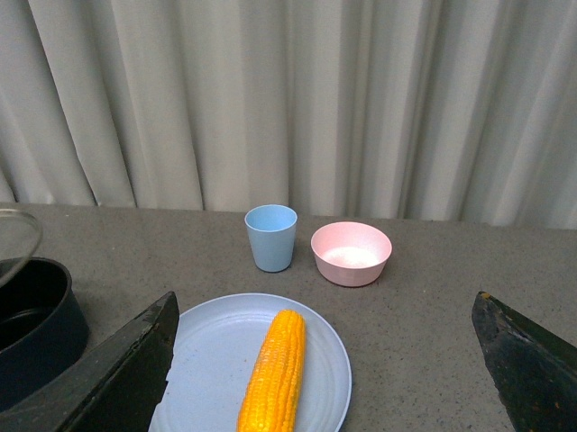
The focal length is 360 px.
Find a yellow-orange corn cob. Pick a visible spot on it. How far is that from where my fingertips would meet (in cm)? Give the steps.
Where the fingertips would meet: at (317, 300), depth ≈ 10.0 cm
Yellow-orange corn cob: at (273, 391), depth ≈ 32.3 cm
Forward = object depth - fingertip depth = 32.3 - 10.0 = 22.3 cm
Right of the fingertips ≈ -2.2 cm
Down from the fingertips ≈ 13.2 cm
Straight-line distance = sqrt(forward^2 + right^2 + down^2) = sqrt(22.3^2 + (-2.2)^2 + 13.2^2) = 26.0 cm
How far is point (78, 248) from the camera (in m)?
0.62
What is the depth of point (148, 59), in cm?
57.0
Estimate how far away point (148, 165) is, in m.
0.67
